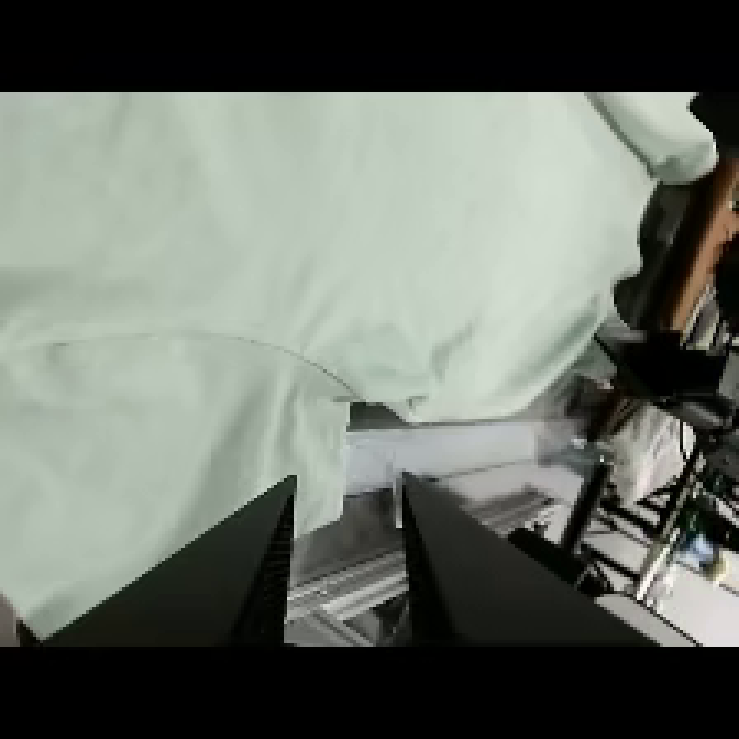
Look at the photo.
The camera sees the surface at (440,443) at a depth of 52.2cm.
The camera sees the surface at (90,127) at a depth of 20.7cm.
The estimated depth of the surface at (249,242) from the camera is 27.7cm.
